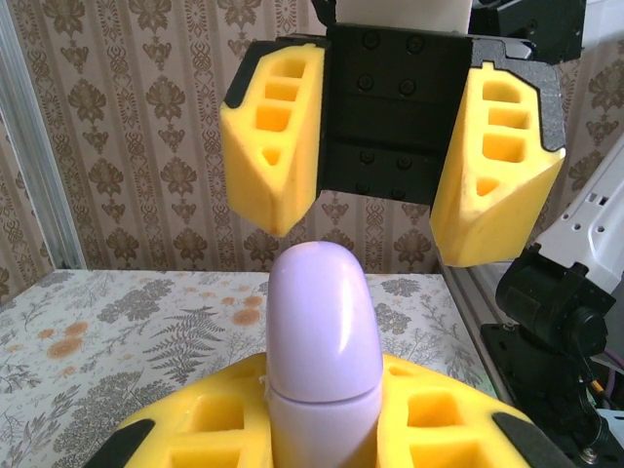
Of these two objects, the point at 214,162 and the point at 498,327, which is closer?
the point at 498,327

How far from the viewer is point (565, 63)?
576 mm

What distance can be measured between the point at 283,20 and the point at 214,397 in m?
0.614

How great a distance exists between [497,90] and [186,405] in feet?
0.383

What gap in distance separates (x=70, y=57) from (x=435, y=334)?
2.348 feet

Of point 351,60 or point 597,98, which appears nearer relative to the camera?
point 351,60

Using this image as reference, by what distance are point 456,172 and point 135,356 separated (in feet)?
1.623

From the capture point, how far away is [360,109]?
0.152m

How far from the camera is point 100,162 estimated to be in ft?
2.259

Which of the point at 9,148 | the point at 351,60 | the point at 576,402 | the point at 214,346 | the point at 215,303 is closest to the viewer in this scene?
the point at 351,60

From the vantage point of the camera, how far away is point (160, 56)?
0.607m

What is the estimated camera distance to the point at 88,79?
633 millimetres

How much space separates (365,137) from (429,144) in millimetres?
26

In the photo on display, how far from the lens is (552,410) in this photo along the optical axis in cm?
37.0

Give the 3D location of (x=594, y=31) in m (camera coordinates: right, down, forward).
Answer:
(0.174, -0.126, 0.235)

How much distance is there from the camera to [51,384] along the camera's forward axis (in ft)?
1.432

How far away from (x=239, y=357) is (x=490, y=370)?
0.299m

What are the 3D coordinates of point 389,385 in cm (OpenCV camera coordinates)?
(1.4, 2.8, 7.0)

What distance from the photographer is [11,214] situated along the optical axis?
2.143ft

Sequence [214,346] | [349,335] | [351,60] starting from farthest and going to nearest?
1. [214,346]
2. [351,60]
3. [349,335]

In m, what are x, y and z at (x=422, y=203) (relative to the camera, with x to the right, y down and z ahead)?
(0.047, -0.014, 0.167)

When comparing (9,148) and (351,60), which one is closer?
(351,60)

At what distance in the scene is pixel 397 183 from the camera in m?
0.165
